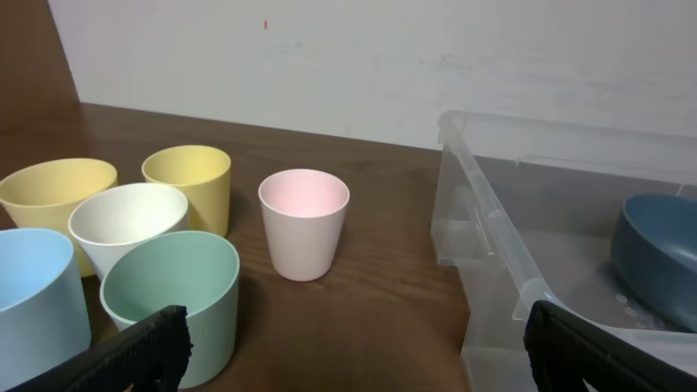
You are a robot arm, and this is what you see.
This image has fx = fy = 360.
**Question:** If the green cup at [178, 270] were turned to face away from the pink cup at [303, 195], which way would it face in the image, right or left?
**Answer:** Left

**Question:** Would a leftward sideways sweep of the gripper, in the camera's view, be the direction that could clip the pink cup at [303, 195]?
**Answer:** Yes

**Question:** Which way, left or right, should you tell someone standing in front of the camera and facing it to turn so the white cup at [136, 211] is straight ahead?
**Answer:** Right

**Question:** In the unaltered camera image, is the green cup at [178, 270] to the right or left of the gripper?
**Answer:** Left

